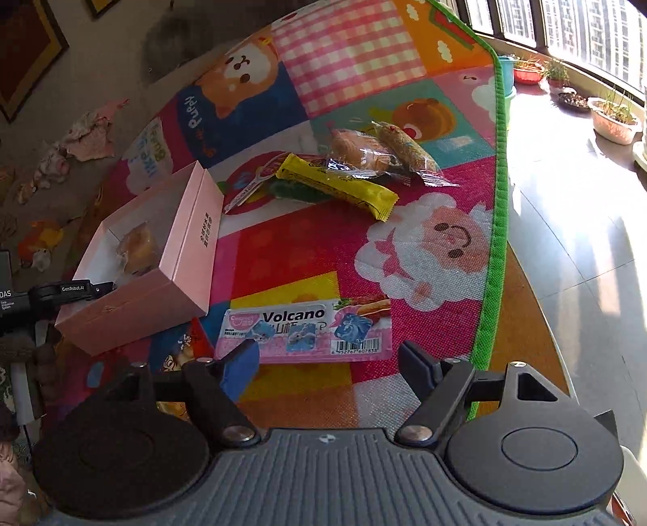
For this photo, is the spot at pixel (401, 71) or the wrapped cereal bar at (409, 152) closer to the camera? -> the wrapped cereal bar at (409, 152)
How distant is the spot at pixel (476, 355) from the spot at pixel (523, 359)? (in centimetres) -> 3.2 cm
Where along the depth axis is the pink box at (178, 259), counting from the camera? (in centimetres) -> 24.2 cm
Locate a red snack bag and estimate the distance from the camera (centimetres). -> (190, 348), 21.2 cm
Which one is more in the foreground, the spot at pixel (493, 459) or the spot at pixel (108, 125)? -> the spot at pixel (493, 459)
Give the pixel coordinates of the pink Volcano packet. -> (303, 328)
